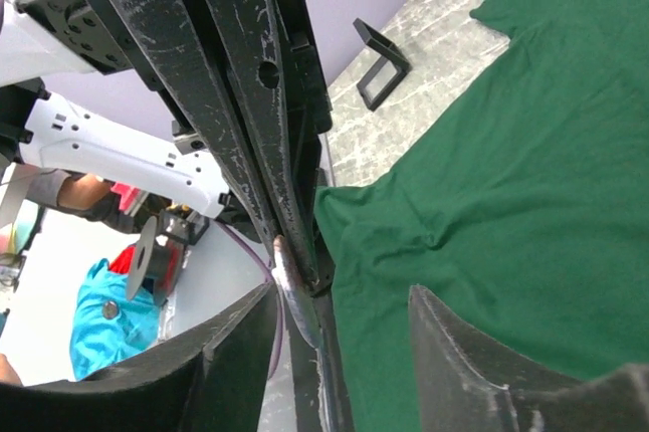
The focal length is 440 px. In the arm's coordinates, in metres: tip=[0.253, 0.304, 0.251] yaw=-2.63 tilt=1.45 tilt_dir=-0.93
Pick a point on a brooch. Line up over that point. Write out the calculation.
Brooch: at (292, 286)
Spot straight below the gripper: (600, 389)
Error right in the image ~ -0.016 m
Error up in the image ~ 0.004 m
Image right, in the arm's axes = (cos(yaw), sin(yaw)) = (cos(-2.63), sin(-2.63)) = (-0.872, -0.490)
Image up, in the arm's axes = (-sin(yaw), cos(yaw)) = (0.490, -0.872)
Move = error right * image right + error up * image up = -0.016 * (-0.872, -0.490) + 0.004 * (0.490, -0.872) = (0.016, 0.004) m
New position = tip + move = (0.253, 0.304) + (0.016, 0.004) = (0.269, 0.308) m
Distance to move = sqrt(0.016**2 + 0.004**2) = 0.016 m
Lined up already (within 0.02 m)? 0.016 < 0.02, so yes
